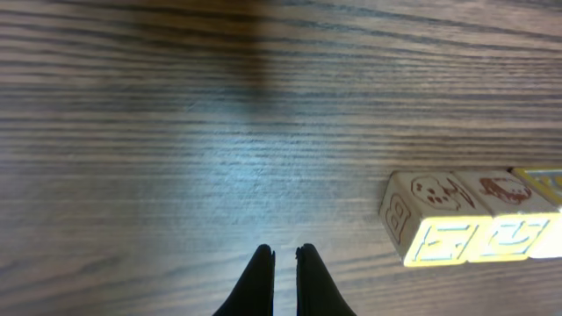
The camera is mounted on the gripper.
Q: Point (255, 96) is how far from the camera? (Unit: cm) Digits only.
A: 10.7
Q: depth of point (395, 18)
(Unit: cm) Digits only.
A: 9.6
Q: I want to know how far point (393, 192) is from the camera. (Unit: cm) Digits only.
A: 13.1
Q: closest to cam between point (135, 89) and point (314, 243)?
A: point (135, 89)
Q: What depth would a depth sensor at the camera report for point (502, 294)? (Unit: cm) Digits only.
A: 20.7
